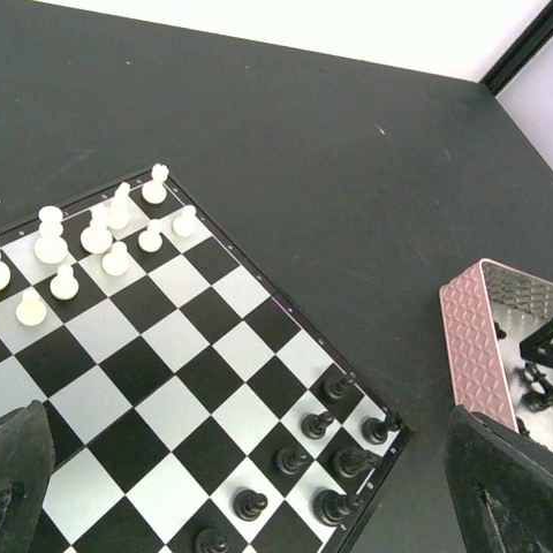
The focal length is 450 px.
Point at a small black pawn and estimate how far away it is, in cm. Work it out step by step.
Pixel: (331, 507)
Edges: (318, 517), (347, 494)
Apparent size = √((347 - 318)² + (517 - 494)²) = 37 px
Real size ≈ 2.1 cm
Distance = focal length · real size / apparent size = 450 · 2.1 / 37 = 25.5 cm
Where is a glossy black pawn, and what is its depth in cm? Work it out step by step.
Pixel: (333, 386)
Edges: (323, 391), (354, 383)
Apparent size = √((354 - 323)² + (391 - 383)²) = 32 px
Real size ≈ 2.2 cm
Distance = focal length · real size / apparent size = 450 · 2.2 / 32 = 30.9 cm
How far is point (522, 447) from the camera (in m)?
0.073
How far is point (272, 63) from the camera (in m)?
0.532
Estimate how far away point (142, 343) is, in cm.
27.3
